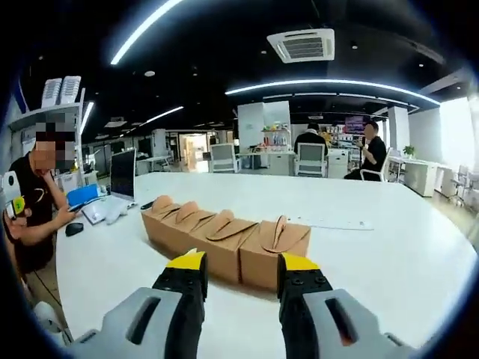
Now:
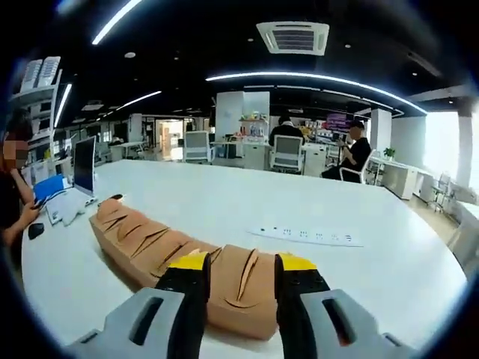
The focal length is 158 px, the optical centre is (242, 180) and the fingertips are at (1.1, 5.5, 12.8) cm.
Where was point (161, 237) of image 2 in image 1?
[211, 219]
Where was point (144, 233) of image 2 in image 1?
[198, 217]
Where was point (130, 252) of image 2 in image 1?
[188, 230]
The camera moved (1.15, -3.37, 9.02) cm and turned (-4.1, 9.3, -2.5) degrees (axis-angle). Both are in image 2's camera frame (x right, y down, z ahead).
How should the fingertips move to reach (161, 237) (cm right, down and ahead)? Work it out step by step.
In image 1: (211, 219)
Lens distortion: too large to triangulate
Depth ≈ 20.1 cm
Right of the camera ≈ -12.0 cm
Down from the camera ≈ 8.4 cm
Offset = (right, down, depth) − fingertips = (-12.0, 8.4, 20.1) − (1.1, 5.5, 12.8) = (-13.1, 2.9, 7.3) cm
Between the fingers? no
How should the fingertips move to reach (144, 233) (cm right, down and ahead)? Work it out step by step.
In image 1: (198, 217)
Lens distortion: too large to triangulate
Depth ≈ 20.4 cm
Right of the camera ≈ -15.4 cm
Down from the camera ≈ 8.4 cm
Offset = (right, down, depth) − fingertips = (-15.4, 8.4, 20.4) − (1.1, 5.5, 12.8) = (-16.5, 2.9, 7.6) cm
Between the fingers? no
